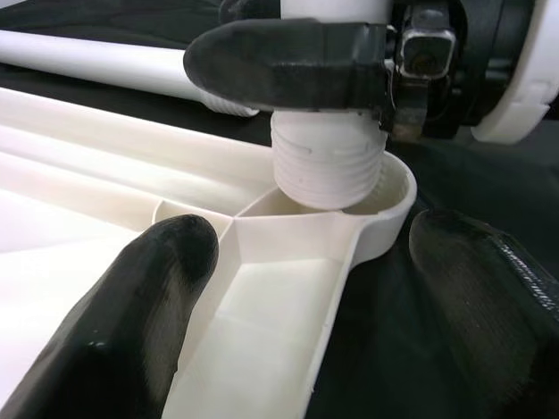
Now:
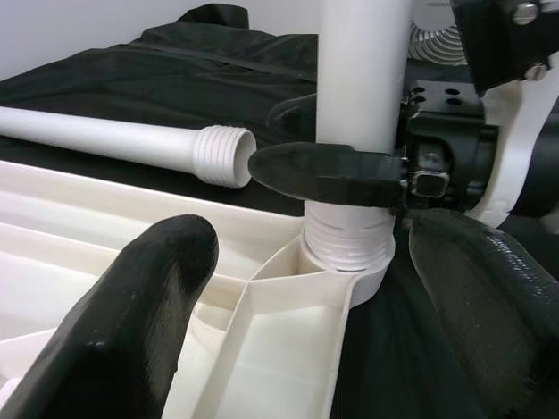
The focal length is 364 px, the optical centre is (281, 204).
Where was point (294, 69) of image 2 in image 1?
hidden
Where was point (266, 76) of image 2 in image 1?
hidden
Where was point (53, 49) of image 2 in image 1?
out of view
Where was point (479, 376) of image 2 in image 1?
on the gripper
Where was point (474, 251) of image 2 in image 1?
on the gripper
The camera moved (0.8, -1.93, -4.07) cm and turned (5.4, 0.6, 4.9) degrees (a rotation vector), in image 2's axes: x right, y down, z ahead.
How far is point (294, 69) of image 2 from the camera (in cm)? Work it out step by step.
In image 1: hidden, so can't triangulate
Depth by eye ~ 53.5 cm
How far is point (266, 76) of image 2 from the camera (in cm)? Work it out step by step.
In image 1: hidden, so can't triangulate
Depth by eye ~ 51.8 cm
